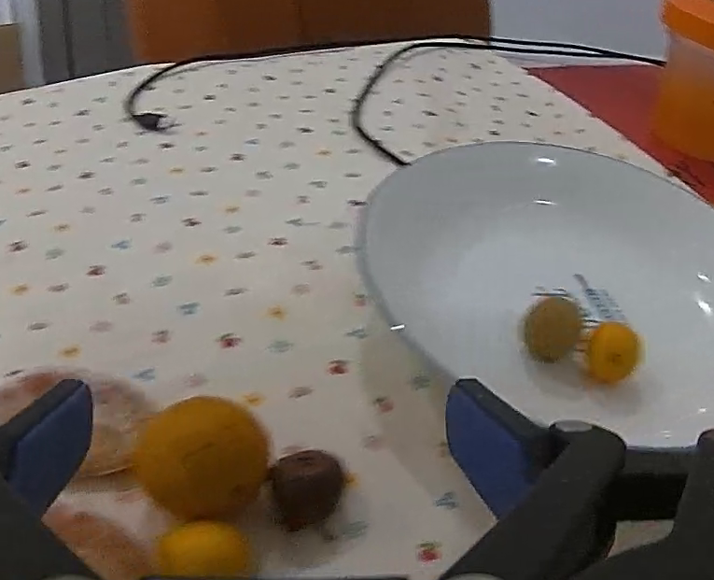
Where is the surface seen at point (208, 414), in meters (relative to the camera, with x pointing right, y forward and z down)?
(-0.045, 0.207, 0.038)

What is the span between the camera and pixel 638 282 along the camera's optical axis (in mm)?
335

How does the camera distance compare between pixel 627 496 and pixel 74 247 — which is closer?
pixel 627 496

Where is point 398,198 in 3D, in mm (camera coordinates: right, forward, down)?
(19, 319, -42)

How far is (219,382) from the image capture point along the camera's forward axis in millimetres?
267

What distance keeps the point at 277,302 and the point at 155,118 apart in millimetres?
191

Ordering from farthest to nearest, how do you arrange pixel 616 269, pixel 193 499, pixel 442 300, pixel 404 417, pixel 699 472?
1. pixel 616 269
2. pixel 442 300
3. pixel 404 417
4. pixel 193 499
5. pixel 699 472

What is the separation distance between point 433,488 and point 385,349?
0.070 m

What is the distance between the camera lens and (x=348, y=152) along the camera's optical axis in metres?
0.419

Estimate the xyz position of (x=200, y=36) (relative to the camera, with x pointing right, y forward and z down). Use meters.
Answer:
(-0.130, 0.547, -0.213)

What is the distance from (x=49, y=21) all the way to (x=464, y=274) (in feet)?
4.968

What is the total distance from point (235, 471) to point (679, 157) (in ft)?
1.372

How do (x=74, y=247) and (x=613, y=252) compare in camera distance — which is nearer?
(x=74, y=247)

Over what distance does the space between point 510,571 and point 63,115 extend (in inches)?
17.52

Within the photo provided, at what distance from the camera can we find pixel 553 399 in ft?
0.889

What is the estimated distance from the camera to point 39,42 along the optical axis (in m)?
1.477

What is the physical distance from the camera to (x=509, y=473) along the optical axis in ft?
0.373

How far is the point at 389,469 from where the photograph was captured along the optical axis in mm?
243

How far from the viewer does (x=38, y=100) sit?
0.442 metres

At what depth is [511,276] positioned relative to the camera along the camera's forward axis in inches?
12.96

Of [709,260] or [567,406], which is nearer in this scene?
[567,406]

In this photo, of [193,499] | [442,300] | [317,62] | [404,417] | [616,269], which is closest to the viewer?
[193,499]

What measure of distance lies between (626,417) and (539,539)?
212 mm
